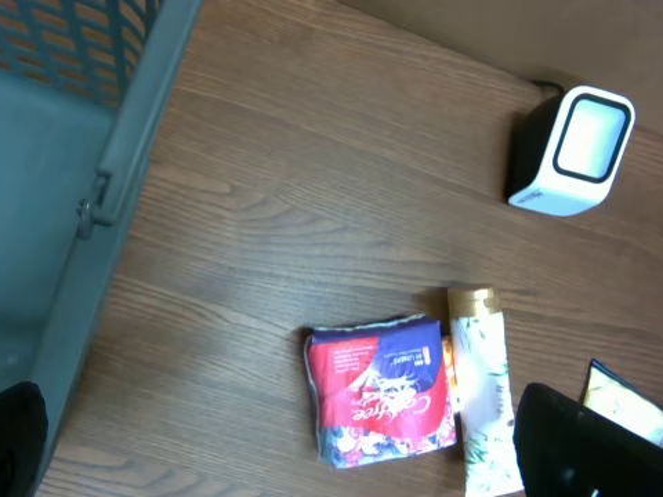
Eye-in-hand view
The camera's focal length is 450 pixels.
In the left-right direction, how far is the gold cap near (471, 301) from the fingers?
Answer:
For the gold cap near (471, 301): 19.6 centimeters right.
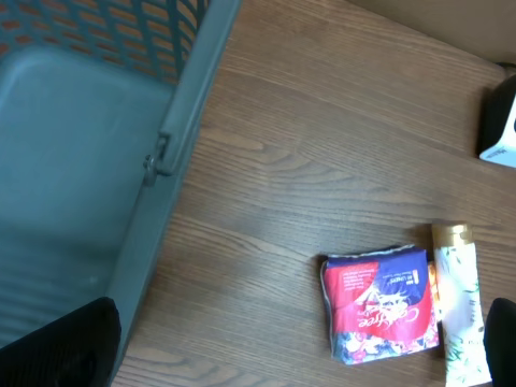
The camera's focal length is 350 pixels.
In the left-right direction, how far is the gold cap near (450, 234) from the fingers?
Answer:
For the gold cap near (450, 234): 19.6 centimeters right.
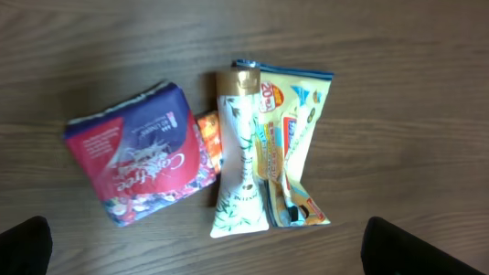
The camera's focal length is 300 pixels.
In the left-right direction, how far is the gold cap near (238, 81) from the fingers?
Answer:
For the gold cap near (238, 81): 3.8 centimeters right.
